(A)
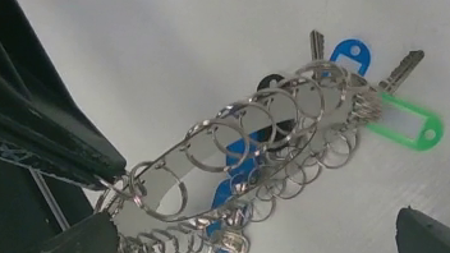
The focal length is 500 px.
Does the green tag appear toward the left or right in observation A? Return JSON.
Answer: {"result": "right"}
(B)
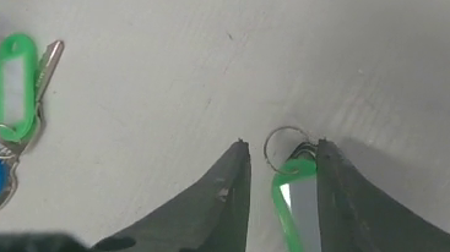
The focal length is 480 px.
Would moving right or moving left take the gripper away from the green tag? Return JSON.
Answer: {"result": "right"}
